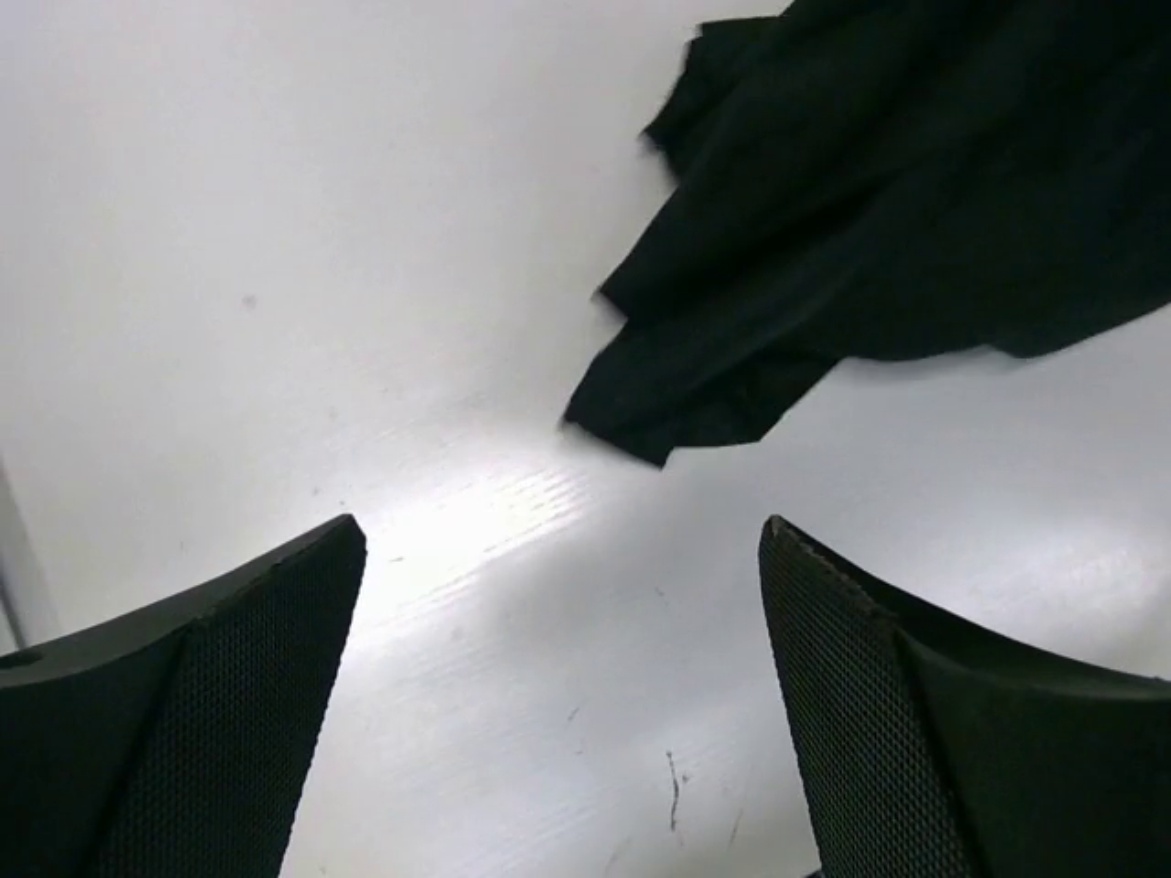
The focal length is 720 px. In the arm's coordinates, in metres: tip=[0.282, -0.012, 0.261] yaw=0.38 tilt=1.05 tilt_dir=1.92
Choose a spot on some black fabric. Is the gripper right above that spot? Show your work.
Black fabric: pixel (921, 178)
Going straight down, the gripper lands at: (555, 553)
Offset right in the picture ≈ 0.192 m
Offset up in the picture ≈ 0.197 m
Picture right, in the arm's axes = (cos(yaw), sin(yaw)) = (cos(0.38), sin(0.38)) = (0.929, 0.371)
Picture up, in the arm's axes = (-sin(yaw), cos(yaw)) = (-0.371, 0.929)
Move = offset right · picture right + offset up · picture up = 0.192 · (0.929, 0.371) + 0.197 · (-0.371, 0.929) = (0.105, 0.254) m
Target = tip + move = (0.282, -0.012) + (0.105, 0.254) = (0.387, 0.242) m
Distance to move = √(0.105² + 0.254²) = 0.275 m
Lined up (within 0.02 m)? 0.275 ≥ 0.02, so no
